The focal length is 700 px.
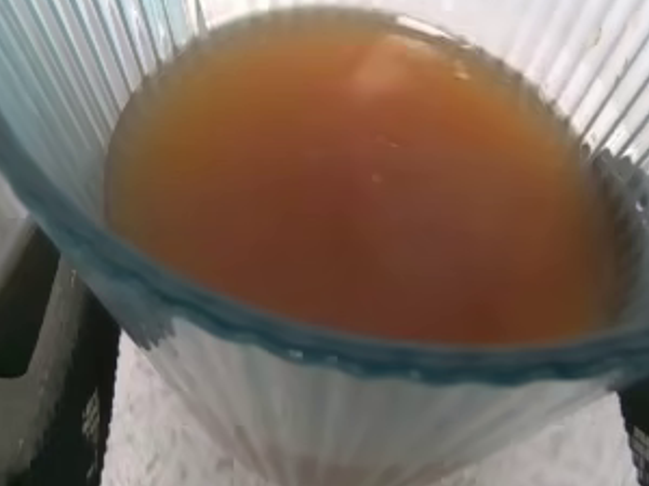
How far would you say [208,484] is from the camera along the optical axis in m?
0.256

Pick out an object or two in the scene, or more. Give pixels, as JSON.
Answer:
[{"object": "cup", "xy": [433, 173]}]

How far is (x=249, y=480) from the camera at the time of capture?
0.261 m

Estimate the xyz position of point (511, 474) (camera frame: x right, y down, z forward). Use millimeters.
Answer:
(74, 91, 287)

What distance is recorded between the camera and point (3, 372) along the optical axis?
0.081 m

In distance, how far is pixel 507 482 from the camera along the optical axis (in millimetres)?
285

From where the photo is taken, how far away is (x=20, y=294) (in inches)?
3.46

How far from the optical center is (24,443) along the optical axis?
0.071 meters

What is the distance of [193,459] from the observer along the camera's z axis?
25.8 cm

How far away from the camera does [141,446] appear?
256 millimetres
